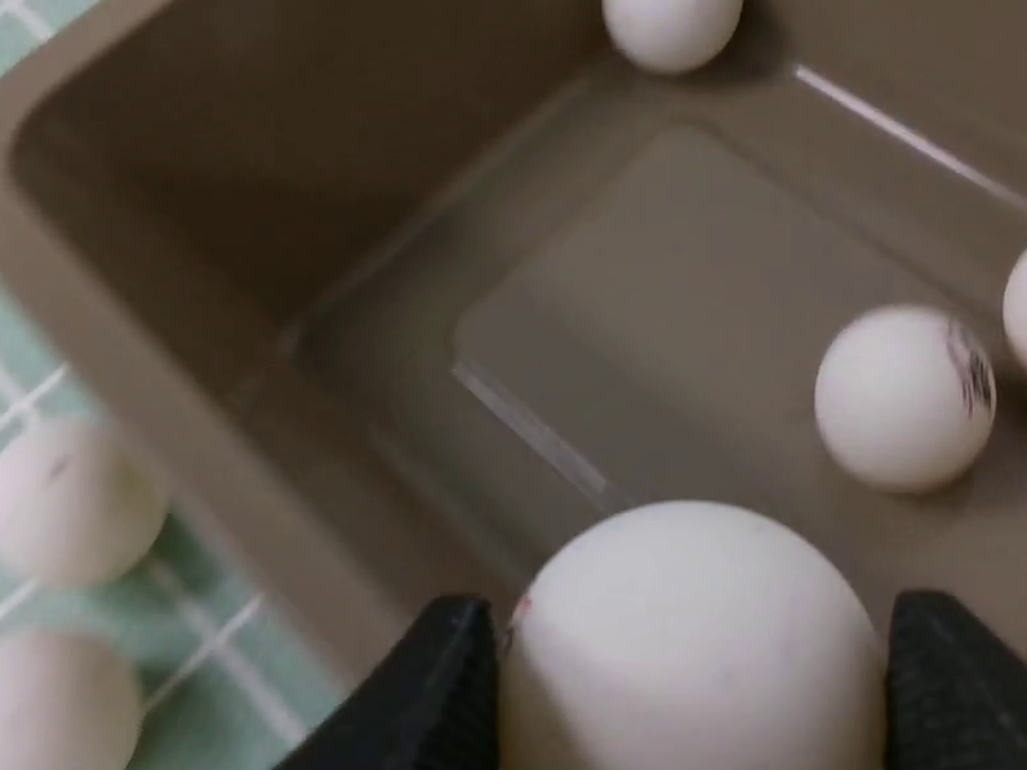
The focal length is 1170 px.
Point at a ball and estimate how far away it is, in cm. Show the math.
Pixel: (692, 676)
Edges: (503, 661), (883, 661)
Size in the image = 883 - 503 = 380 px
Actual size: about 3.5 cm
Depth = focal length * actual size / size in the image = 1170 * 3.5 / 380 = 10.8 cm
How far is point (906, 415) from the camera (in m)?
0.27
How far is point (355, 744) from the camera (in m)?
0.09
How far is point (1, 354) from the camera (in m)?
0.33
